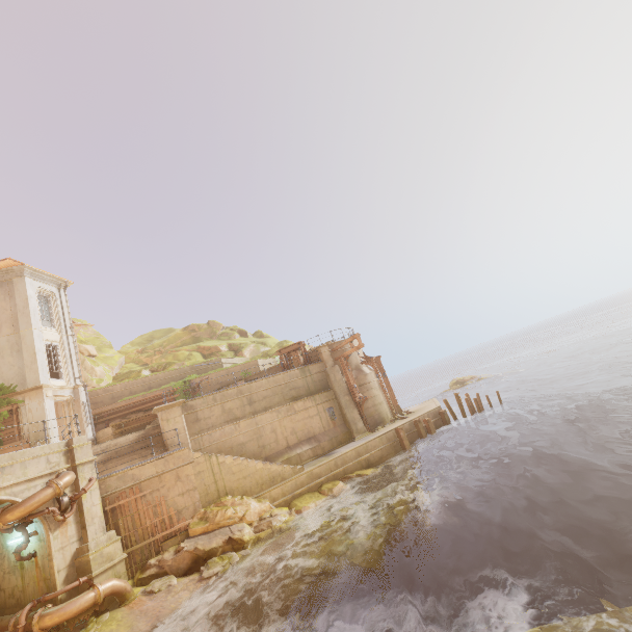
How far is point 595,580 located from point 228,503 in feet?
45.1

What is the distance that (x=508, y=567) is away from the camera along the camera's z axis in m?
8.66

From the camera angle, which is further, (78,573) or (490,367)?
(490,367)

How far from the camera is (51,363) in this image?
24.7 meters

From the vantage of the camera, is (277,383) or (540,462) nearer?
(540,462)

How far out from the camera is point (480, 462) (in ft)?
55.9

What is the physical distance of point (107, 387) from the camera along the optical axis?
2651 cm

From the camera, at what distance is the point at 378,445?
67.9ft

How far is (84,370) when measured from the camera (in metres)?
28.8

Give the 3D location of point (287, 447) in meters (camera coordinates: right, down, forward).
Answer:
(-1.79, 8.34, 20.96)

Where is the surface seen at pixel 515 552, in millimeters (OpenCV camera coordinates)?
(5532, 6591, 9126)

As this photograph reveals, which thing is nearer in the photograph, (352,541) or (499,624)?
(499,624)

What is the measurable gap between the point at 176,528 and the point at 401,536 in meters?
9.72

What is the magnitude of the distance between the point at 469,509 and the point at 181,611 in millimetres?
10608

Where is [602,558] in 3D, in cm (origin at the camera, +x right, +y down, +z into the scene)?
(678, 577, 775)

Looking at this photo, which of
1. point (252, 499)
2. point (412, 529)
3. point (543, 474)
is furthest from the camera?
point (252, 499)

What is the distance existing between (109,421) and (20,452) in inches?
551

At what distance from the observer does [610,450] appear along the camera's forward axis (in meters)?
12.9

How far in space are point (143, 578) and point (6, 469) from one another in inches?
259

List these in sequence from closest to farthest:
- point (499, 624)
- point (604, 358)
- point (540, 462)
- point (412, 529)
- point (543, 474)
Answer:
point (499, 624), point (412, 529), point (543, 474), point (540, 462), point (604, 358)

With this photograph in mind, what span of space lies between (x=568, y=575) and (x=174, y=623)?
38.1 ft

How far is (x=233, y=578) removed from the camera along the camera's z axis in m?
12.5

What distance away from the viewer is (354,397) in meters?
24.0
